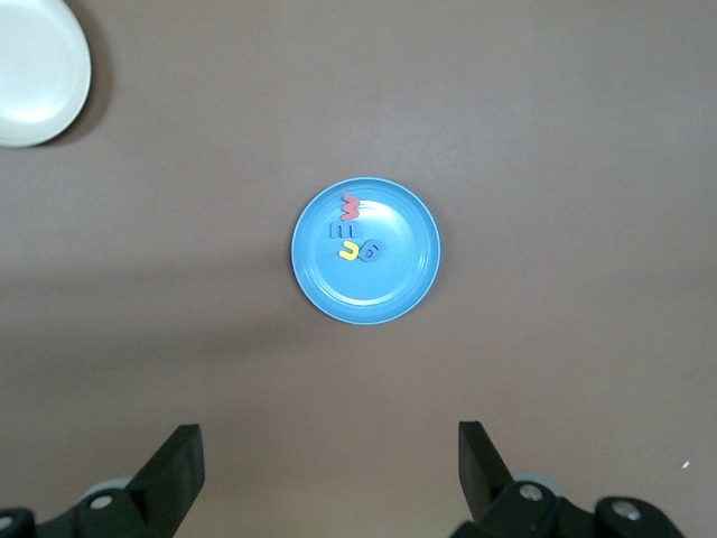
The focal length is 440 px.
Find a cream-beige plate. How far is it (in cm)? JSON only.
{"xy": [34, 67], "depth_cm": 53.5}
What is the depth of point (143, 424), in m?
0.625
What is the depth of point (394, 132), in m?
0.575
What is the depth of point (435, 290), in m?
0.613
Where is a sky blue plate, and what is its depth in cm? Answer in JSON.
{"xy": [392, 286], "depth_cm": 60.2}
